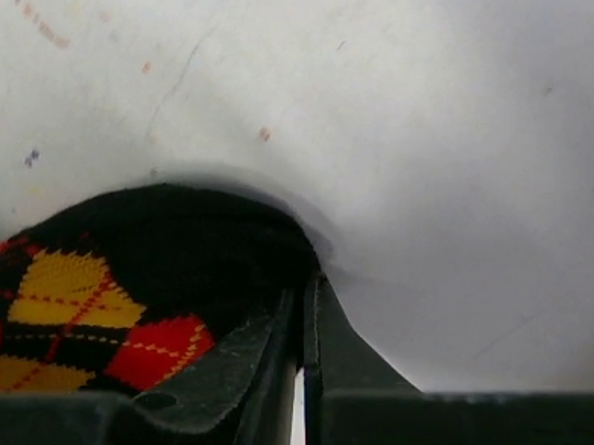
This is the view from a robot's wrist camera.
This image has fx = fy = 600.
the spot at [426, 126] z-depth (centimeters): 11.5
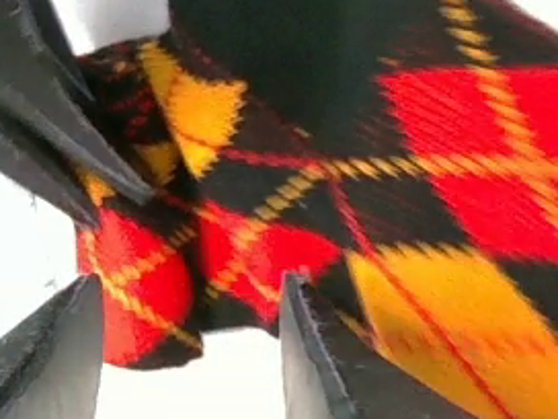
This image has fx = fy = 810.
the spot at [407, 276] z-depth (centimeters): 15.5
